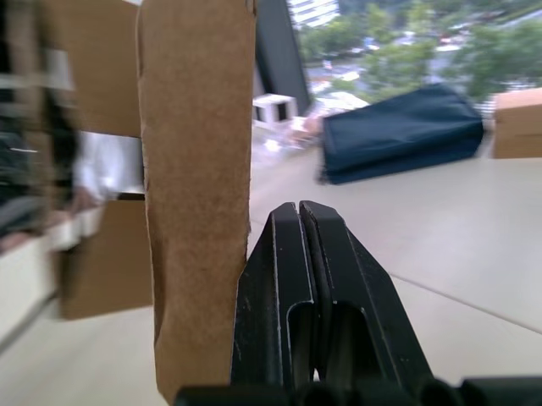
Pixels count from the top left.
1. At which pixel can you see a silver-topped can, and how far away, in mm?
I can't find the silver-topped can in this picture.
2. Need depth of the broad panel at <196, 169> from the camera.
81 millimetres
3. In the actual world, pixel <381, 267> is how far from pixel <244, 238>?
34 millimetres
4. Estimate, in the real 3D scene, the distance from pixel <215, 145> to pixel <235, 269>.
31 millimetres
